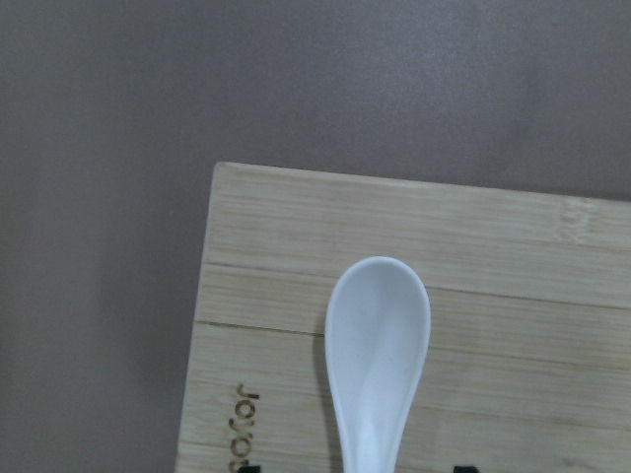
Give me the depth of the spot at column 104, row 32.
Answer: 20.1 cm
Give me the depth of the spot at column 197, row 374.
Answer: 17.4 cm
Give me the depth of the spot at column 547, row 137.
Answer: 19.6 cm
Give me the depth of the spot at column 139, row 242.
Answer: 19.3 cm
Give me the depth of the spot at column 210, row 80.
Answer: 19.9 cm
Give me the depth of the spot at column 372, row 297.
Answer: 16.0 cm
